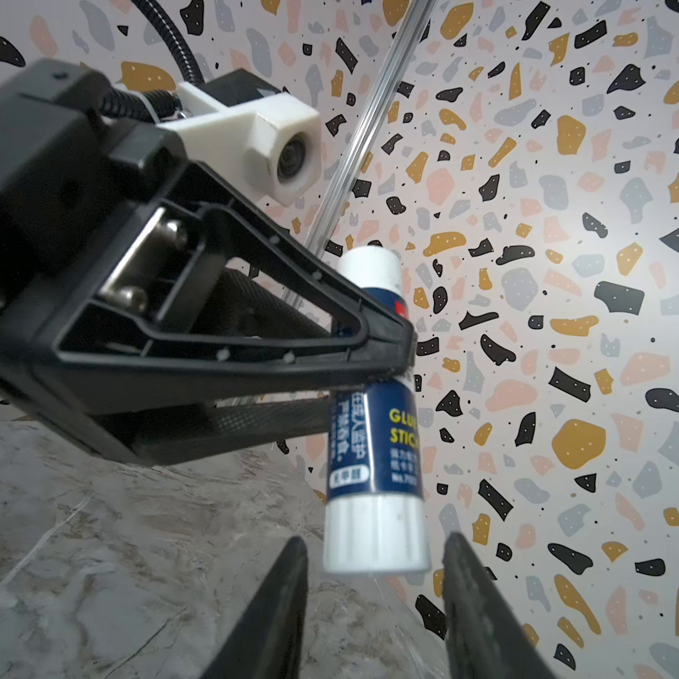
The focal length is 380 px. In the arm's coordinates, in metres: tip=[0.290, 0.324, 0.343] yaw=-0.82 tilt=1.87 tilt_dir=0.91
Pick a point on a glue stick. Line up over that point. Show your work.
Glue stick: at (374, 447)
Going straight down, the gripper lands at: (372, 554)
Error right in the picture ~ -0.010 m
Error up in the picture ~ 0.002 m
Picture right, in the arm's axes = (cos(yaw), sin(yaw)) = (cos(-0.82), sin(-0.82)) = (0.682, -0.731)
Picture up, in the arm's axes = (-sin(yaw), cos(yaw)) = (0.731, 0.682)
Move = error right * picture right + error up * picture up = -0.010 * (0.682, -0.731) + 0.002 * (0.731, 0.682) = (-0.005, 0.009) m
Goal = tip + move = (0.290, 0.324) + (-0.005, 0.009) = (0.285, 0.333) m
Distance to move = sqrt((-0.005)**2 + 0.009**2) = 0.010 m
Lined up already (within 0.02 m)? 0.010 < 0.02, so yes
